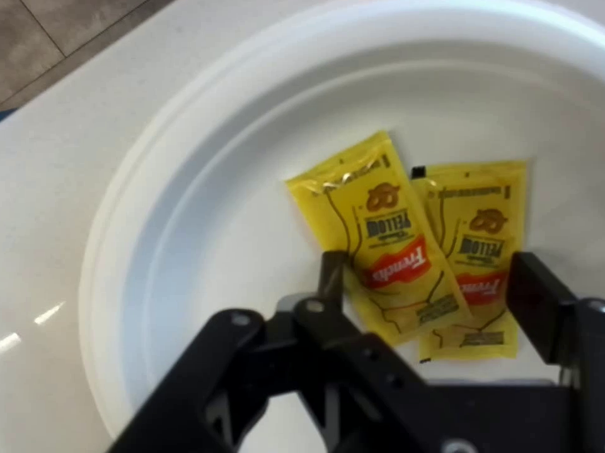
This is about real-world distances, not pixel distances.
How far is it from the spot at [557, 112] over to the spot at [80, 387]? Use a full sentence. The spot at [557, 112] and the spot at [80, 387] sit about 19.7 cm from each other.
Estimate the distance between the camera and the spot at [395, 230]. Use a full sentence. The distance between the lens and the spot at [395, 230] is 15.6 cm.
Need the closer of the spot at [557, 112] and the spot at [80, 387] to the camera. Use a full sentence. Between the spot at [557, 112] and the spot at [80, 387], the one closer to the camera is the spot at [557, 112].
